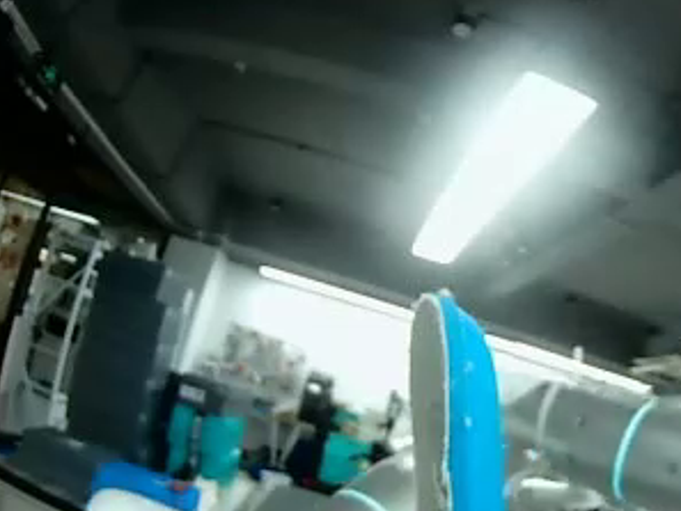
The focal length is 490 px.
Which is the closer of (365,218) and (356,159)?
(356,159)

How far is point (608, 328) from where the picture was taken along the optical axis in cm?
423.8

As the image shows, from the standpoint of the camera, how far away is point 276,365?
187.99 inches

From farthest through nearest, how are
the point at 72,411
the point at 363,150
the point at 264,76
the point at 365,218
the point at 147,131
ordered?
1. the point at 365,218
2. the point at 147,131
3. the point at 363,150
4. the point at 264,76
5. the point at 72,411

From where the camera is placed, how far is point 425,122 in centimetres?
283.6

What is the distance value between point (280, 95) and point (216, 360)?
2813 millimetres

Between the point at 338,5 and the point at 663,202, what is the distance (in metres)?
2.03

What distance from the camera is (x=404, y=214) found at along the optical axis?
397.6 centimetres

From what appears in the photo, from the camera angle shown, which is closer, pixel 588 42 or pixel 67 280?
pixel 588 42

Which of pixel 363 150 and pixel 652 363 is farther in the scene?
pixel 652 363

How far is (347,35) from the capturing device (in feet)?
8.12

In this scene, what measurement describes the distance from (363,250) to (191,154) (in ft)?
6.35

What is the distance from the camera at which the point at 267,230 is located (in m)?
4.90

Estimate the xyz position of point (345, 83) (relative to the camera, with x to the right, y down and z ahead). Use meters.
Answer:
(-0.019, -1.025, 2.787)

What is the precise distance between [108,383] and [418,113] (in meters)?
2.16

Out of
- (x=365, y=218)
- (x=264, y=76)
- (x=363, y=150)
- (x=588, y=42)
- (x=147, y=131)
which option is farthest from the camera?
(x=365, y=218)

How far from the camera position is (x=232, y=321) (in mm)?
4959

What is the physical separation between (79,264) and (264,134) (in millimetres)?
2165

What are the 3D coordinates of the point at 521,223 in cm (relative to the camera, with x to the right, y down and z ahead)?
(131.0, -26.0, 339.5)

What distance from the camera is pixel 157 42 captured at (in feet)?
9.62

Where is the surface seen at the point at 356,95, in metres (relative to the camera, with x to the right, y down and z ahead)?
(0.054, -0.974, 2.850)

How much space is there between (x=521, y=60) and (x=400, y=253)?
277.6 cm

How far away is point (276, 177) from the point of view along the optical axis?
13.884 feet
